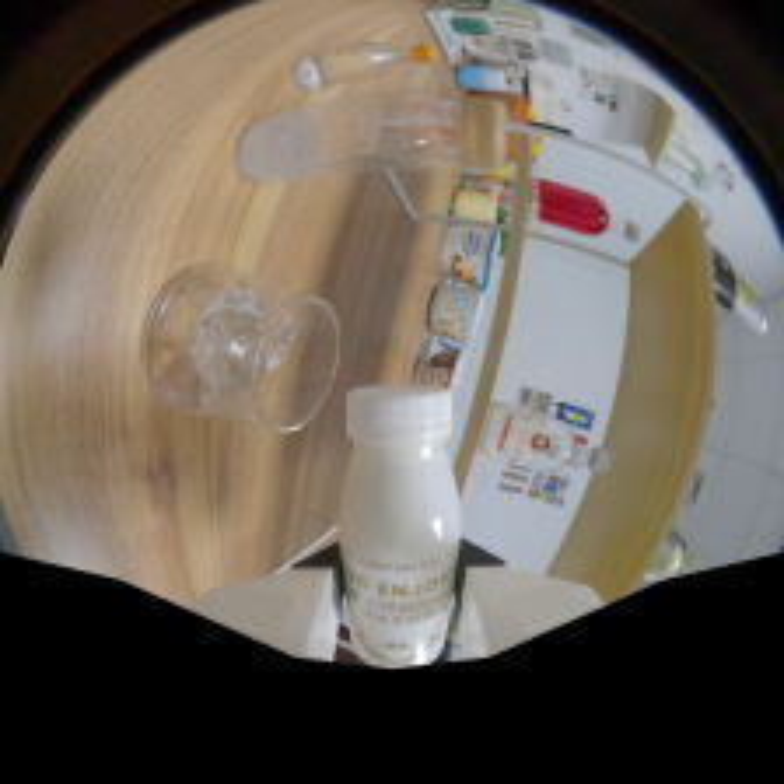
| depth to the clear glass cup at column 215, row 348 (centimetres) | 11.1 |
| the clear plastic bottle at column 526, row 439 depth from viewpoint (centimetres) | 18.0 |
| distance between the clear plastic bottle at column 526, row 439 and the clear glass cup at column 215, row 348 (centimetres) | 18.0 |
